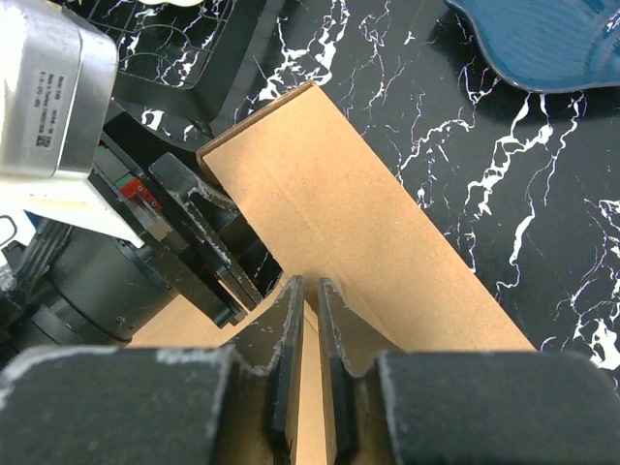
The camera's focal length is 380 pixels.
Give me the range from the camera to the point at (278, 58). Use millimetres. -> About 376 millimetres.
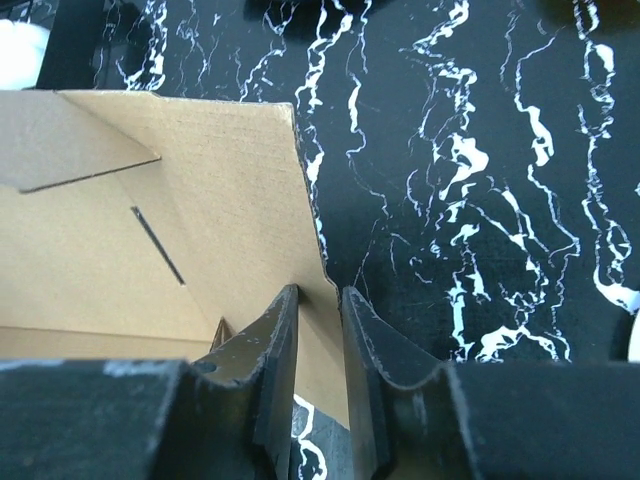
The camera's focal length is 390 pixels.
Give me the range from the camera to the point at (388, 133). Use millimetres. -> About 330 millimetres.
